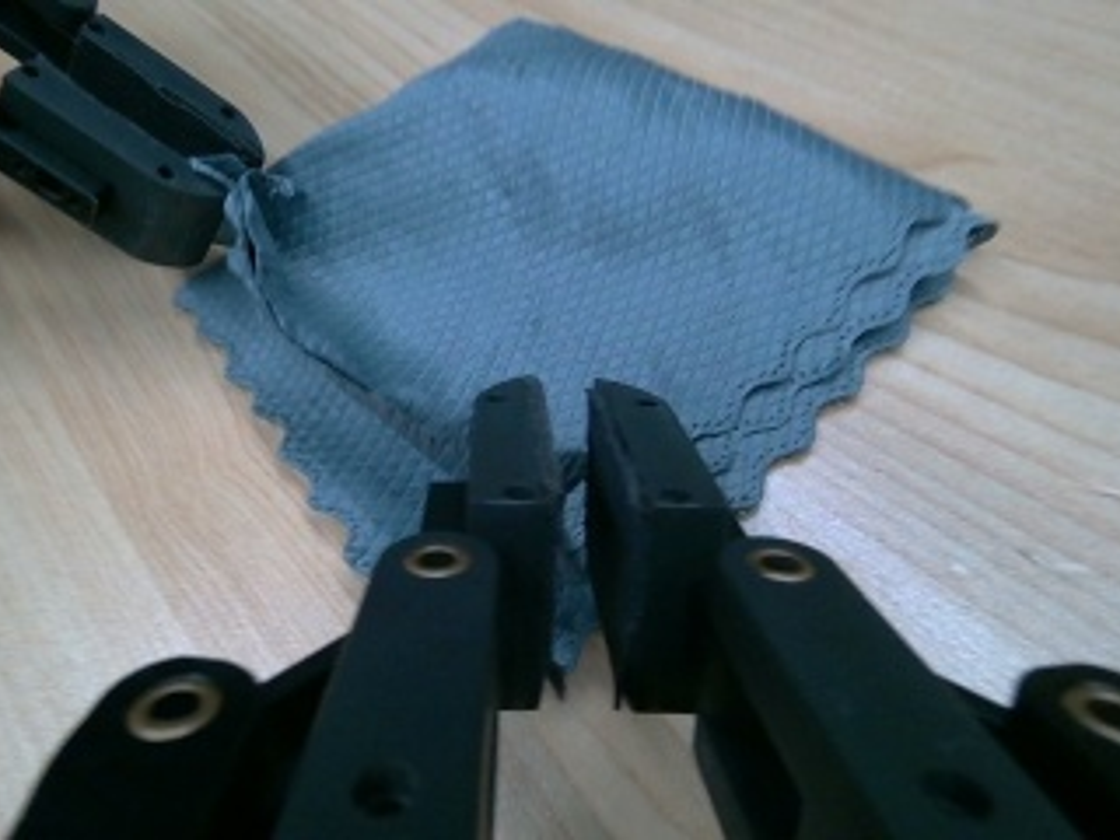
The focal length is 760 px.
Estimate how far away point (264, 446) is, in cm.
14.6
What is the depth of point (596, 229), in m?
0.151
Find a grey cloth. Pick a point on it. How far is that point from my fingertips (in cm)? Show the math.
Where the fingertips would meet: pixel (563, 464), depth ~ 11.2 cm
Grey cloth: pixel (568, 218), depth ~ 15.3 cm
Forward = object depth - fingertip depth = 15.3 - 11.2 = 4.1 cm
Right of the fingertips ~ 0.4 cm
Down from the fingertips ~ -4.7 cm
Total distance = sqrt(forward**2 + right**2 + down**2) = sqrt(4.1**2 + 0.4**2 + (-4.7)**2) = 6.2 cm
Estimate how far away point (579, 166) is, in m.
0.156
